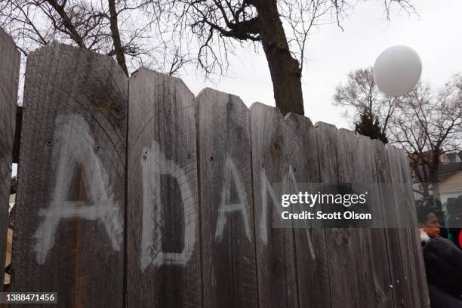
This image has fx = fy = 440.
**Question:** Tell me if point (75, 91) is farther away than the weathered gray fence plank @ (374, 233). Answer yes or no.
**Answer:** no

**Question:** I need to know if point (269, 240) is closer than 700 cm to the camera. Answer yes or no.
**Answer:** yes

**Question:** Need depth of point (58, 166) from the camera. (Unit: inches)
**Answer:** I'd say 83.8 in.

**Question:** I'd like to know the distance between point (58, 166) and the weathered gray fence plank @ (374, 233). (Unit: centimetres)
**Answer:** Close to 248.6 cm.

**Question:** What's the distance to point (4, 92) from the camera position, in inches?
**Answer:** 80.5 in.

